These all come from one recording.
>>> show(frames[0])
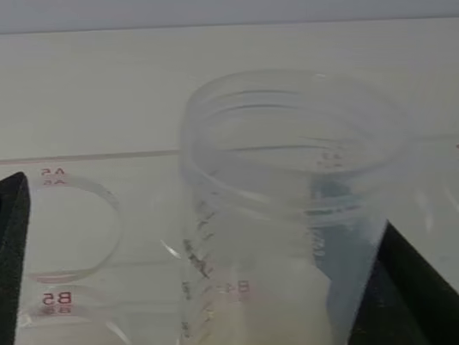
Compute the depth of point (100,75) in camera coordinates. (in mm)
273 mm

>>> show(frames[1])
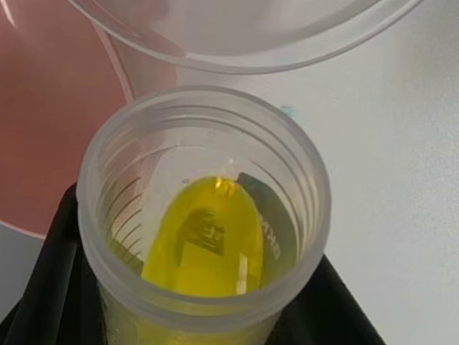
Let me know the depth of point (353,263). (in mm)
281 mm

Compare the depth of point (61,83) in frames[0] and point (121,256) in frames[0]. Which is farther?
Point (61,83) in frames[0]

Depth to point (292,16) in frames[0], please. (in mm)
324 mm

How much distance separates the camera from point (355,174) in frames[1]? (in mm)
247 mm

